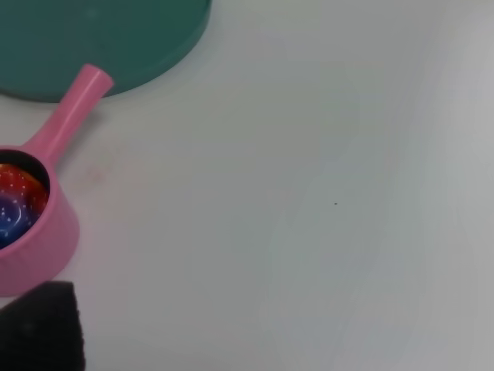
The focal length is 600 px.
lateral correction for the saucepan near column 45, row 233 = 164 millimetres left.
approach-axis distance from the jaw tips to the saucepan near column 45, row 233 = 220 millimetres.
